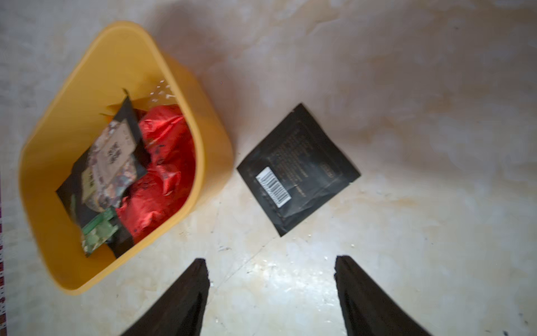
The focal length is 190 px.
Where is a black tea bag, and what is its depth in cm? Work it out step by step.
Pixel: (299, 168)
Endpoints: (255, 198), (330, 139)
Size in pixels = √((330 − 255)² + (198 − 139)²) = 95 px
True size ≈ 8.9 cm
Depth = focal length × true size ÷ size in pixels = 190 × 8.9 ÷ 95 = 17.8 cm
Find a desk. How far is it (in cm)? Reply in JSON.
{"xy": [406, 87], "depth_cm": 14.7}
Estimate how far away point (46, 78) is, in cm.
30.6
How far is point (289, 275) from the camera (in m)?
0.183
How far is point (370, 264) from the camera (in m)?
0.159
